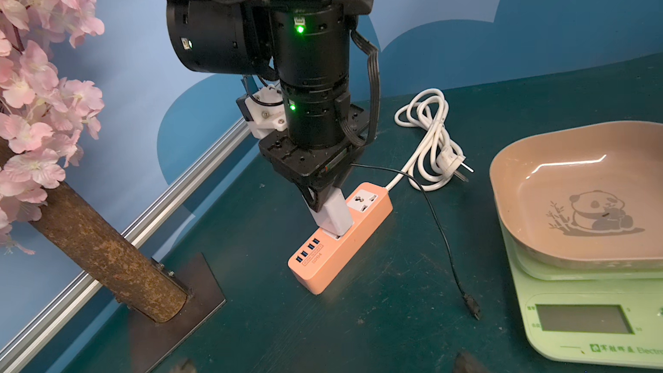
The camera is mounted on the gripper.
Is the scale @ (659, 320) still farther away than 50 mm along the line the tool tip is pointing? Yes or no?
Yes.
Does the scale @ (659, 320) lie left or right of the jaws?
Right.
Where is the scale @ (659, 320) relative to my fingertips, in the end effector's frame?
Right by 9 in, down by 3 in, forward by 3 in.
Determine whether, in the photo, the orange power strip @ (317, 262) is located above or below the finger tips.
Above.
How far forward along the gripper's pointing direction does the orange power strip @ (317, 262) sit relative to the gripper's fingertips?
8 in.
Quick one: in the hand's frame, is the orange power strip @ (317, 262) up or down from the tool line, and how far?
Down by 5 in.
